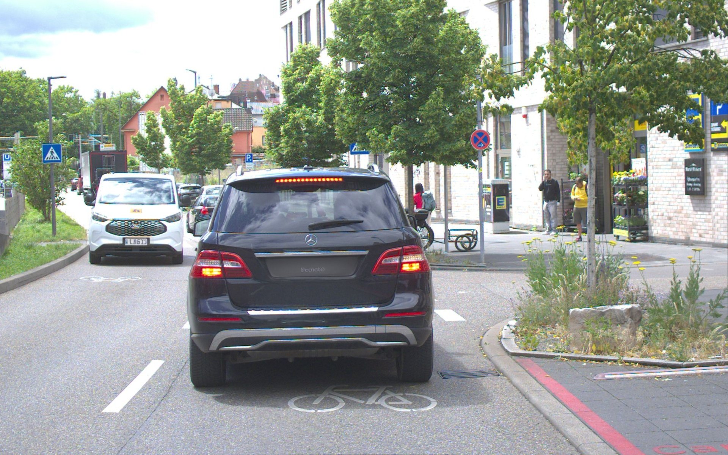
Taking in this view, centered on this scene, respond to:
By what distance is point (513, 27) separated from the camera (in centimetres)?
4046

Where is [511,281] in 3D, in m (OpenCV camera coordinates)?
(2.57, 1.00, 22.31)

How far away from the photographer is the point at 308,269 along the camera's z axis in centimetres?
935

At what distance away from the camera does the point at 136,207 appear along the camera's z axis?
1080 inches

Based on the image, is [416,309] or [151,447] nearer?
[151,447]

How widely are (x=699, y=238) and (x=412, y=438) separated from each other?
2186cm

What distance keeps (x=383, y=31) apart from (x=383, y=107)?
77.2 inches

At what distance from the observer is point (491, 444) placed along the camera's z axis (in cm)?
800

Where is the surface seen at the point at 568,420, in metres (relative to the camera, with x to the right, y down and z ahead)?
(1.36, 1.29, 8.53)

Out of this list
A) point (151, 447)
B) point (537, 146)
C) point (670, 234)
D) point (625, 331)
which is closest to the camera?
point (151, 447)

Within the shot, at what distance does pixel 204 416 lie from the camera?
30.1 feet

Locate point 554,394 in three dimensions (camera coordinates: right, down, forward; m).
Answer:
(1.43, 1.26, 9.61)

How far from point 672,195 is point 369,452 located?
23.5m

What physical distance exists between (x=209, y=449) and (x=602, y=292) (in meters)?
5.70

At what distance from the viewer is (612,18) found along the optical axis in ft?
41.7

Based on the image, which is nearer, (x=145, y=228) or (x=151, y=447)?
(x=151, y=447)

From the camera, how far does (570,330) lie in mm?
11449

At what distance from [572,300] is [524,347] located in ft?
5.70

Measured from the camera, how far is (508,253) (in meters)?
28.8

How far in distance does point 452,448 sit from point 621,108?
228 inches

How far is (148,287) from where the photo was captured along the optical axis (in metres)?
21.1

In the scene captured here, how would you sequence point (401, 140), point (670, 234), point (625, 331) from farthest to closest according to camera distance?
1. point (670, 234)
2. point (401, 140)
3. point (625, 331)

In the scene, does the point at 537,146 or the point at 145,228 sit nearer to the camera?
the point at 145,228
